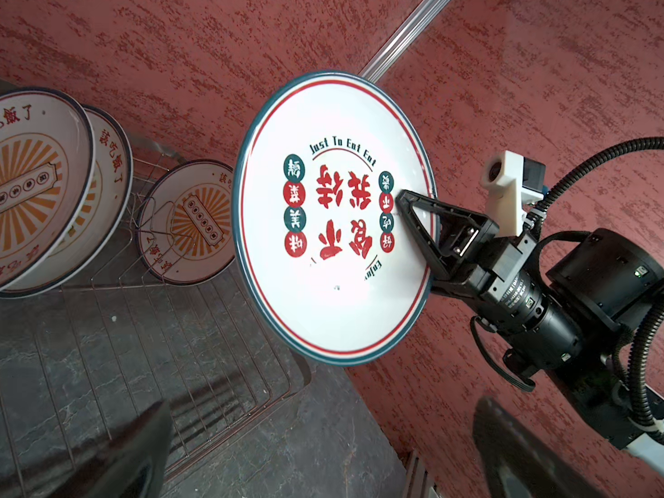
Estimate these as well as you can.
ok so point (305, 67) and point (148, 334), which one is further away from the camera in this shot point (305, 67)
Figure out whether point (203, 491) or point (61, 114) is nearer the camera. point (61, 114)
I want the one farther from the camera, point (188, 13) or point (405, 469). point (405, 469)
